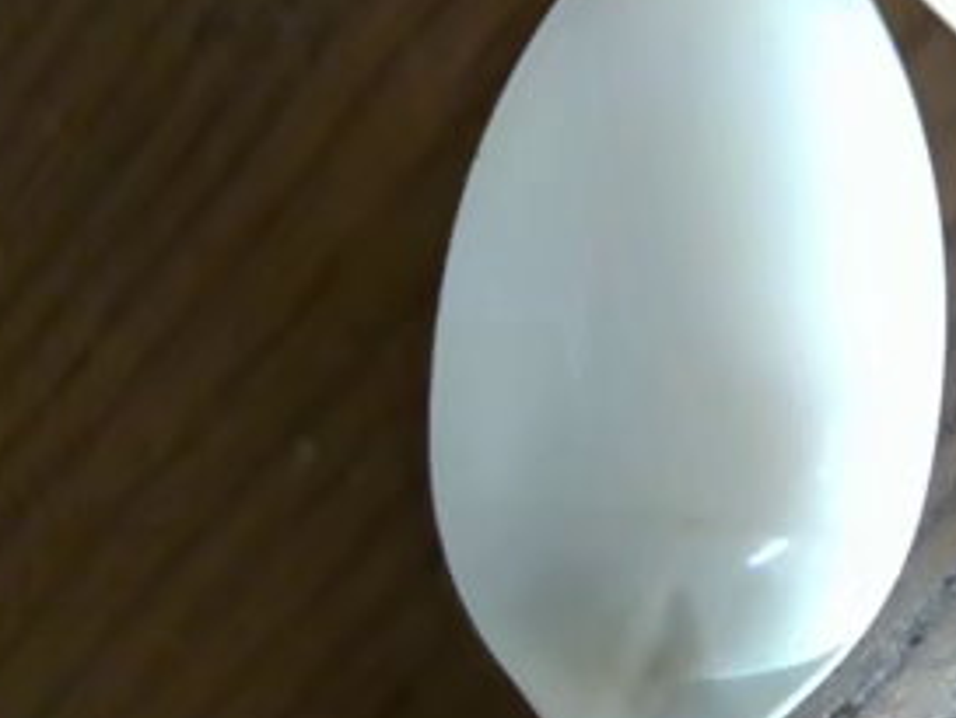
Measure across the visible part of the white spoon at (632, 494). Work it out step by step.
Real size ≈ 3.7 cm
Edges: (437, 482), (919, 512)
Size in the image = √((919 − 437)² + (512 − 482)²) = 483 px
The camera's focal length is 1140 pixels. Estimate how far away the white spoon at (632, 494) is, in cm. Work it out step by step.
Depth = focal length × real size ÷ size in the image = 1140 × 3.7 ÷ 483 = 8.7 cm
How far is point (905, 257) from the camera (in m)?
0.08
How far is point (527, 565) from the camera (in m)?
0.09
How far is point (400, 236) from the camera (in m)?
0.09
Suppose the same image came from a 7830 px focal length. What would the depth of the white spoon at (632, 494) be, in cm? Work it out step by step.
Depth = focal length × real size ÷ size in the image = 7830 × 3.7 ÷ 483 = 60.0 cm
